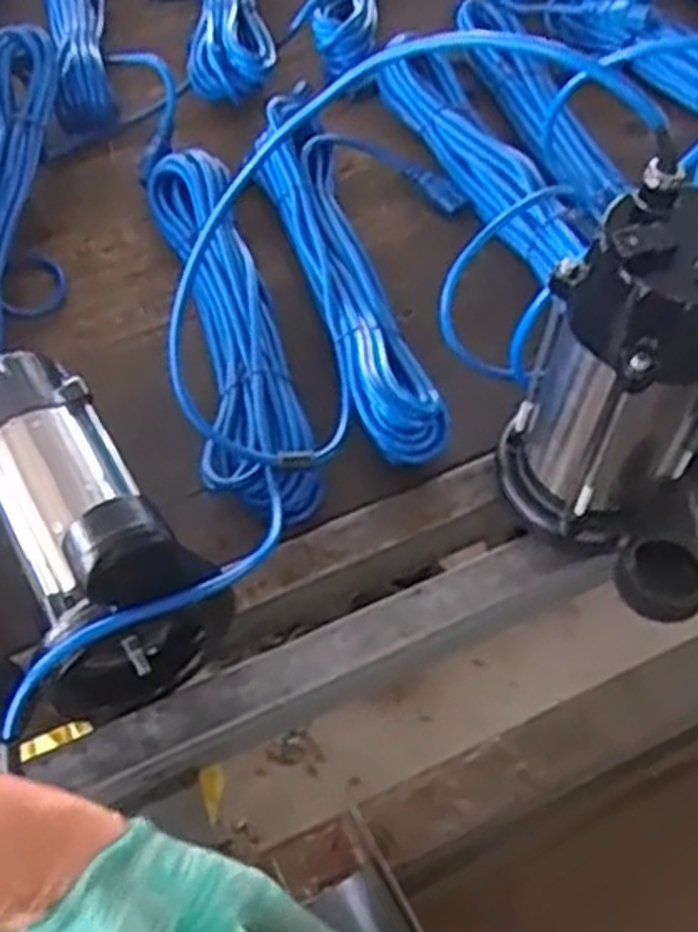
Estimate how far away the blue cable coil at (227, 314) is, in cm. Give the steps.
Edge pixels: (191, 148), (265, 516)
True size ~ 27.8 cm
Size in pixels = sqrt((265 - 191)**2 + (516 - 148)**2) = 375 px
Focal length ~ 1030 px
Depth = focal length * true size / size in pixels = 1030 * 27.8 / 375 = 76.4 cm
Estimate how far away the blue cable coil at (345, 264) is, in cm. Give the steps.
Edge pixels: (267, 101), (422, 462)
True size ~ 29.8 cm
Size in pixels = sqrt((422 - 267)**2 + (462 - 101)**2) = 393 px
Depth = focal length * true size / size in pixels = 1030 * 29.8 / 393 = 78.1 cm
